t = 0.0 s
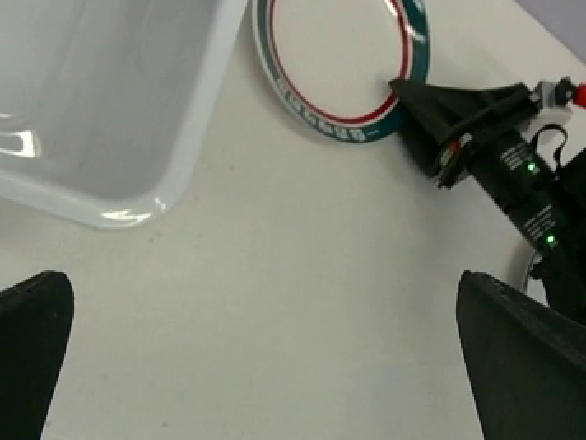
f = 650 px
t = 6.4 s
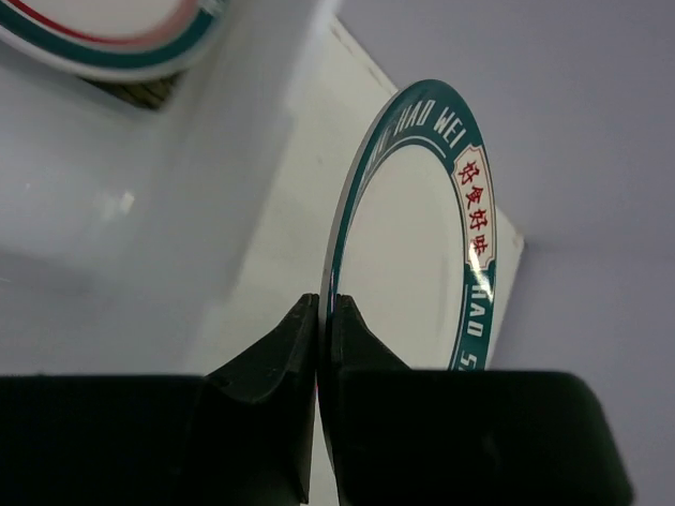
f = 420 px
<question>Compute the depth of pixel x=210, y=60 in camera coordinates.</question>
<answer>approximately 36.9 cm</answer>
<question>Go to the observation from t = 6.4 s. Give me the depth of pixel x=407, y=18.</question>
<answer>approximately 45.9 cm</answer>
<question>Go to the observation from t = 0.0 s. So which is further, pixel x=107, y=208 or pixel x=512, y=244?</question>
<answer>pixel x=512, y=244</answer>
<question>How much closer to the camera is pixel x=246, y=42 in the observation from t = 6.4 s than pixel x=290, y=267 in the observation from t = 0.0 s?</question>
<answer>20.5 cm</answer>
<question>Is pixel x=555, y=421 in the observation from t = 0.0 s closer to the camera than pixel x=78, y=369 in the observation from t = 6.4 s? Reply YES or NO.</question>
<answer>YES</answer>
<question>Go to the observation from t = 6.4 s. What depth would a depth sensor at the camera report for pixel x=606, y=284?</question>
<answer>approximately 85.7 cm</answer>
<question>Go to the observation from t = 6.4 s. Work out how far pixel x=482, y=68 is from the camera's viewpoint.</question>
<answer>approximately 49.1 cm</answer>
